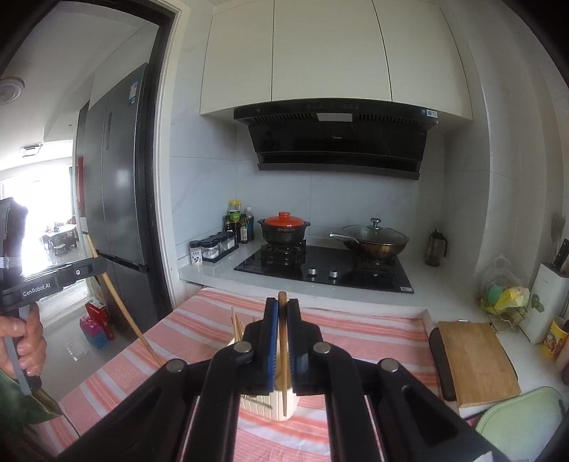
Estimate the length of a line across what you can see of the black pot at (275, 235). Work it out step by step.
True size ≈ 20.0 cm
Edge pixels: (262, 231), (304, 234)
Size in pixels = sqrt((304 - 262)^2 + (234 - 231)^2) = 42 px
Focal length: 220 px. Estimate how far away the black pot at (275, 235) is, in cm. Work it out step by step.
Depth = focal length * true size / size in pixels = 220 * 20.0 / 42 = 104.8 cm
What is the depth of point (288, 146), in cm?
104.4
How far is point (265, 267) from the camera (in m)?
0.961
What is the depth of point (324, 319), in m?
0.694
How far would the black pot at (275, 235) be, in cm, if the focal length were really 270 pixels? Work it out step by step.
Depth = focal length * true size / size in pixels = 270 * 20.0 / 42 = 128.6 cm
